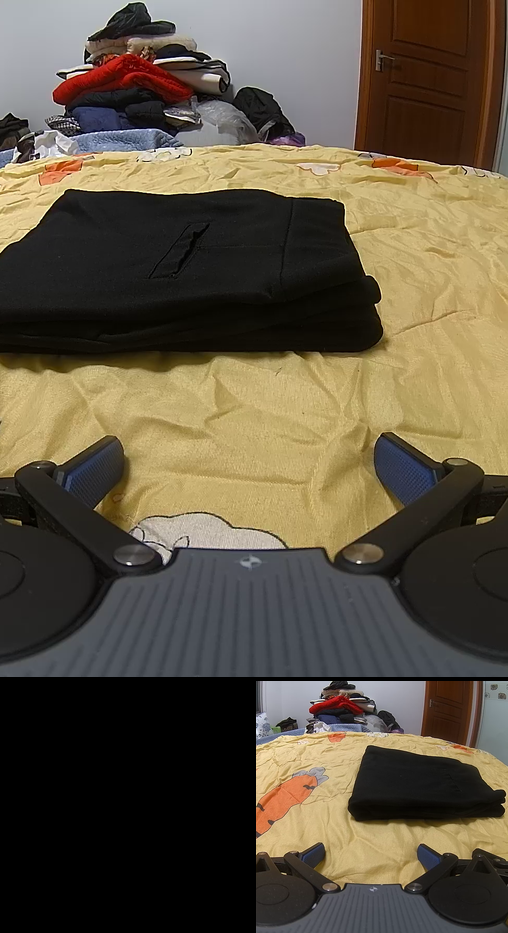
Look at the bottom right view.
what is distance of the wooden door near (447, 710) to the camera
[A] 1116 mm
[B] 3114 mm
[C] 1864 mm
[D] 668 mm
C

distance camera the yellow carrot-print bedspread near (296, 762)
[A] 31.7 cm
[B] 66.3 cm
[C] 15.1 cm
A

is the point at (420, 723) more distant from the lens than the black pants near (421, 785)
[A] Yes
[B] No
A

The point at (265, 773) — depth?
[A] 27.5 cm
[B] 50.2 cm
A

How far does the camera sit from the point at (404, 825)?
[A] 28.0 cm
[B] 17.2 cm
B

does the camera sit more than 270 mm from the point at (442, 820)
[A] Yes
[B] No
B

